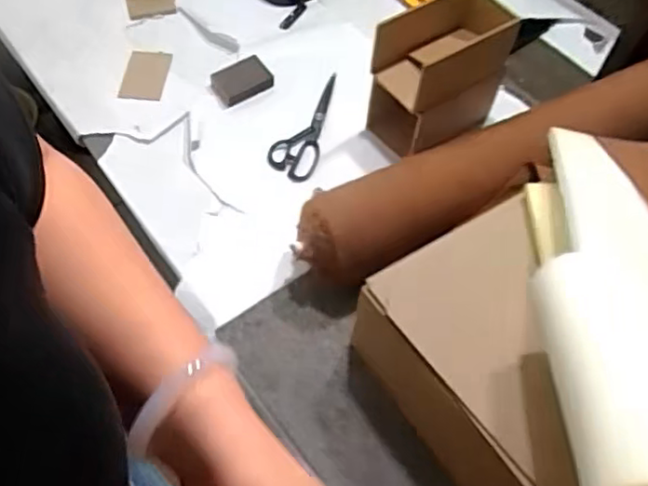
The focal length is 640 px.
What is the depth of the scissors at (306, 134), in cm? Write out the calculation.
Edge pixels: (337, 76), (267, 159)
Actual span across the line of sight ≈ 18.4 cm
Span in pixels = √((337 − 267)² + (159 − 76)²) = 109 px
Depth = focal length × actual span / span in pixels = 640 × 18.4 / 109 = 108.0 cm
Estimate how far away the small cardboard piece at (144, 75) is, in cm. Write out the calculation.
Edge pixels: (152, 51), (138, 100)
Actual span across the line of sight ≈ 9.3 cm
Span in pixels = √((152 − 138)² + (100 − 51)²) = 51 px
Depth = focal length × actual span / span in pixels = 640 × 9.3 / 51 = 116.7 cm
